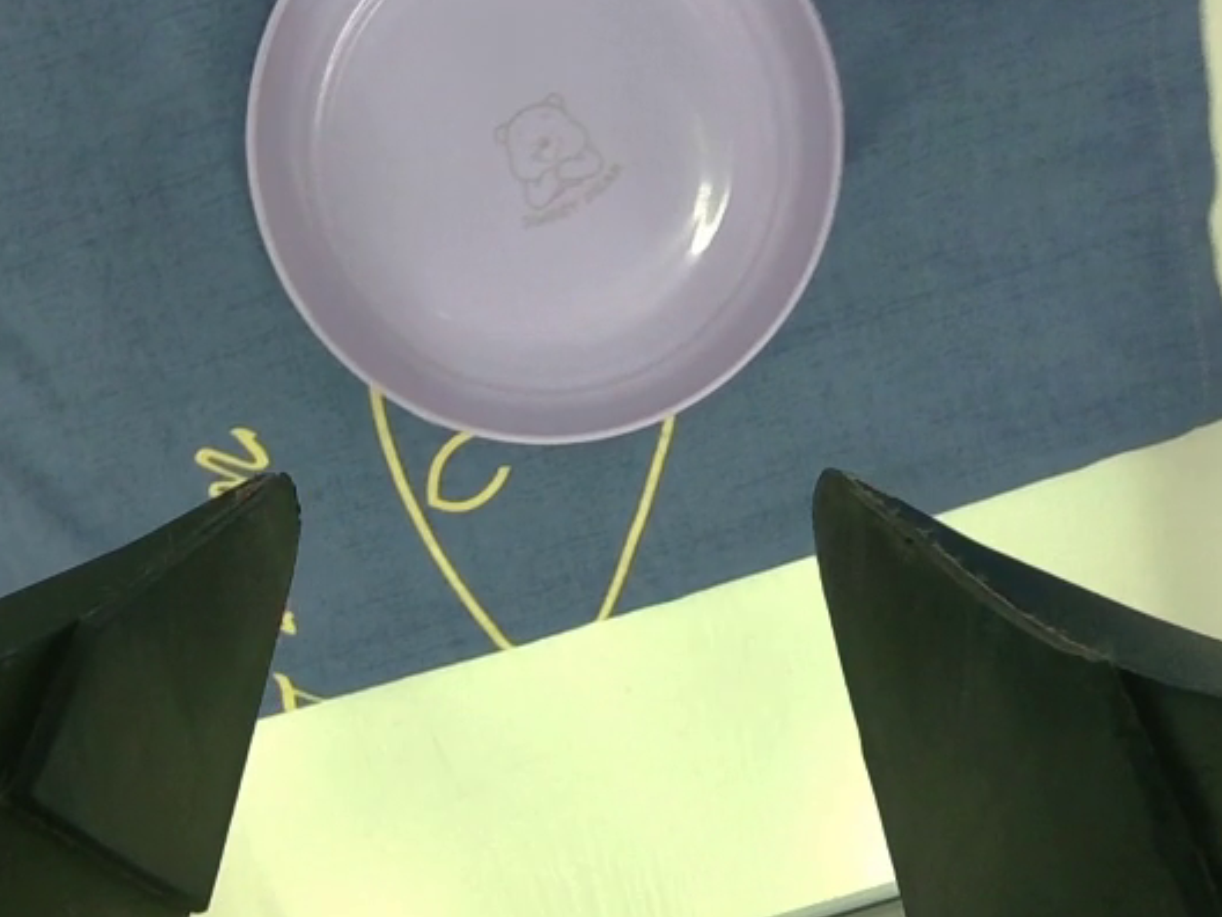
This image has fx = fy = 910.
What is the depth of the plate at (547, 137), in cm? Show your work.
Real size ≈ 19.9 cm
Edges: (248, 138), (841, 138)
Apparent size = 841 − 248 = 593 px
Depth = focal length × real size / apparent size = 910 × 19.9 / 593 = 30.5 cm
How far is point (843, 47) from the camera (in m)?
0.323
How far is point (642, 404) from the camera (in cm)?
32.5
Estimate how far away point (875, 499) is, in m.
0.125
